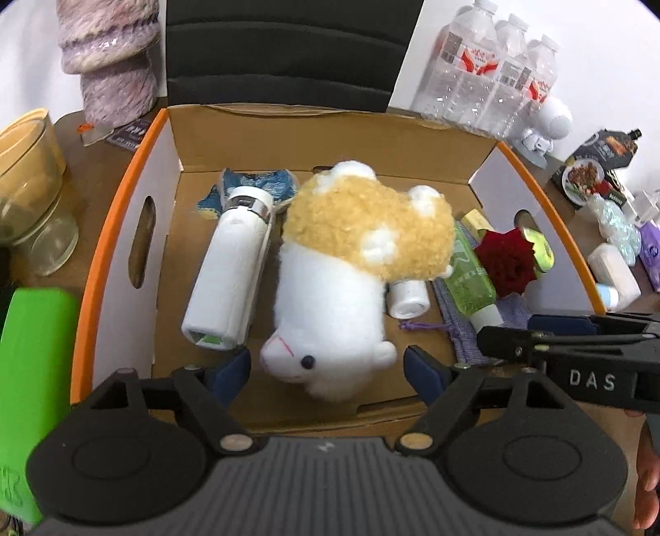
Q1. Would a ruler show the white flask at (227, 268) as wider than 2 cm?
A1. Yes.

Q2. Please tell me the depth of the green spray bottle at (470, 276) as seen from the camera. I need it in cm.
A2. Approx. 20.5 cm.

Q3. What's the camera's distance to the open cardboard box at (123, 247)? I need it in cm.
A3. Approx. 14.1 cm.

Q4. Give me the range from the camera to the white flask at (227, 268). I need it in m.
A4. Approx. 0.146 m.

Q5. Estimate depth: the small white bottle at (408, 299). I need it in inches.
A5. Approx. 7.3 in.

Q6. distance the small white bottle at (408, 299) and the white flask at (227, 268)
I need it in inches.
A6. Approx. 4.3 in.

